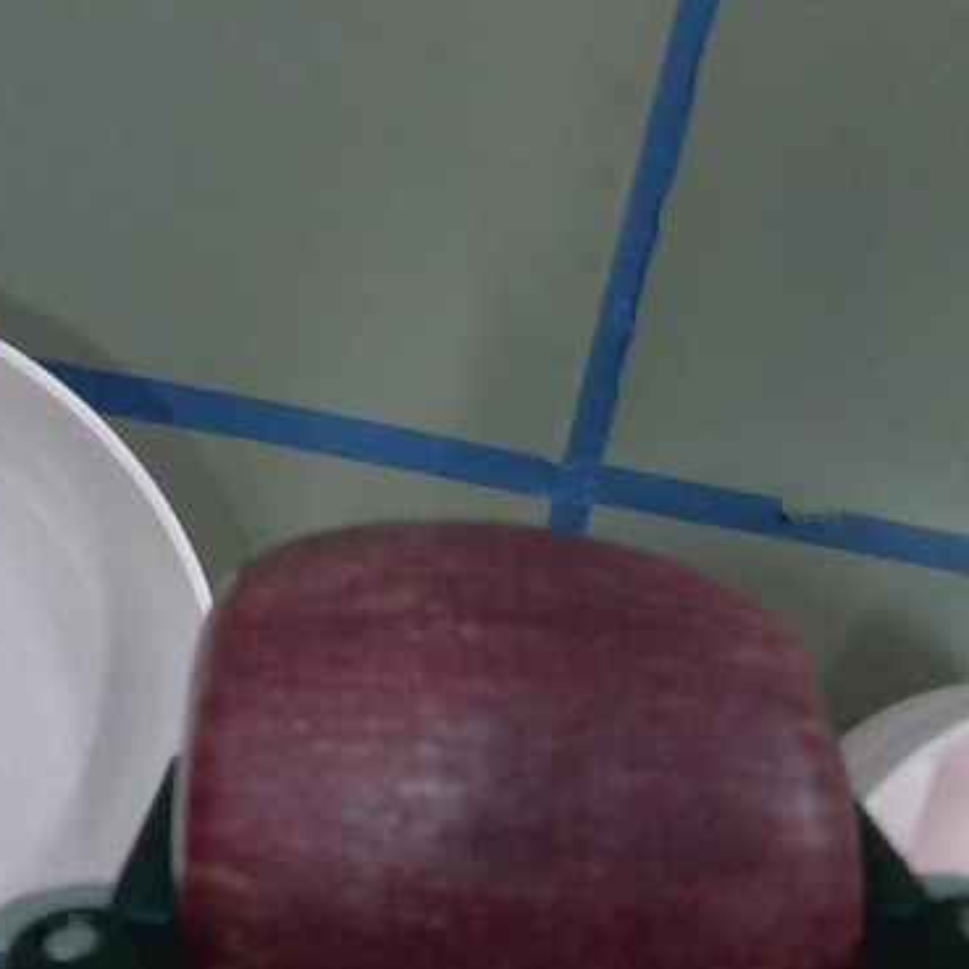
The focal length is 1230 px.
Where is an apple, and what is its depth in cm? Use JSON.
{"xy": [521, 886], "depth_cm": 11.0}
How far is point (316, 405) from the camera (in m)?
0.28
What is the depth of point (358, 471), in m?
0.29
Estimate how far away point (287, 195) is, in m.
0.27
